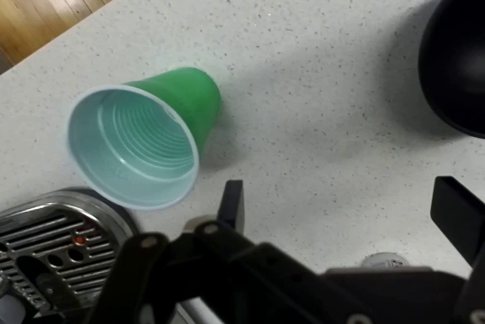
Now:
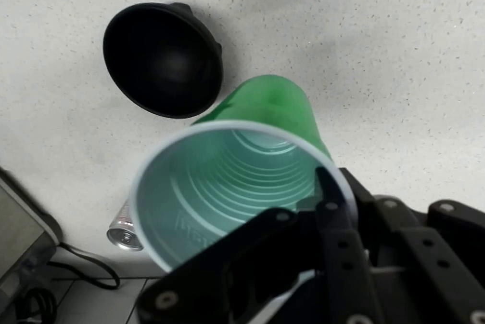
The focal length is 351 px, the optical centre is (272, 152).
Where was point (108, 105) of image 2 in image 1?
[340, 157]
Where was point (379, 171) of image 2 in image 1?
out of view
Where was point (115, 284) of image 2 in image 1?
out of view
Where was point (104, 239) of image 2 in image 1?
out of view
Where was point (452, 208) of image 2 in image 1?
on the gripper
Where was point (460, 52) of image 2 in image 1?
out of view
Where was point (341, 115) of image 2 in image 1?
out of view
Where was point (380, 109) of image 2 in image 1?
out of view
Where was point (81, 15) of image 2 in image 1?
[333, 29]
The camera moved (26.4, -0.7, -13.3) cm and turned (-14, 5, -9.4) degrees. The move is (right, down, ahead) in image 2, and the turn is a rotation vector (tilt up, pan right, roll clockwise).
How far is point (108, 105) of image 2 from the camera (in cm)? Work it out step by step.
Same point in image 1: (340, 157)
Lens distortion: small
Without the rotation = (340, 157) rotated by (14, -5, 9.4) degrees = (315, 79)
Shift in x = 315 - 108 = 207 px
Pixels from centre = 315 - 272 = 43 px
Depth = (focal length * move right - pixels from centre * move ahead) / shift = (351 * 26.4 - 43 * (-13.3)) / 207 = (9266.4 - (-571.9)) / 207 = 9838.3 / 207 = 47.5 cm
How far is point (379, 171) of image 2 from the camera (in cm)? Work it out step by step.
Same point in image 1: out of view, so can't triangulate
Depth: about 47.6 cm
